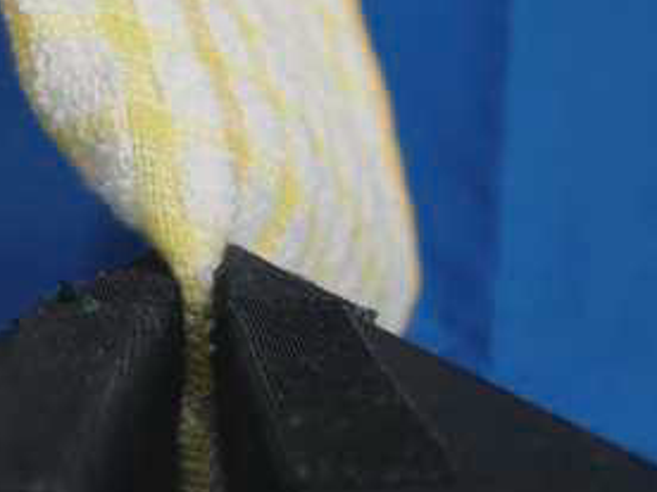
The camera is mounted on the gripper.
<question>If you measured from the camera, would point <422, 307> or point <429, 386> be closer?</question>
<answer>point <429, 386></answer>
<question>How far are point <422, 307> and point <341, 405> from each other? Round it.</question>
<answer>roughly 21 cm</answer>
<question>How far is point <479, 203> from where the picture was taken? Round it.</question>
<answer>roughly 31 cm</answer>
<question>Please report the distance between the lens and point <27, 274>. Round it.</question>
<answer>roughly 29 cm</answer>
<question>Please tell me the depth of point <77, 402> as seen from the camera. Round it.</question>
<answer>roughly 9 cm</answer>
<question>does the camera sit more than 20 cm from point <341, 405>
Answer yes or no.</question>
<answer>no</answer>
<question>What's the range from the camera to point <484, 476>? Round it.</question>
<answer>roughly 8 cm</answer>
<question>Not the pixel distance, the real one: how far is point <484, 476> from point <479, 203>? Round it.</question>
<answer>roughly 23 cm</answer>
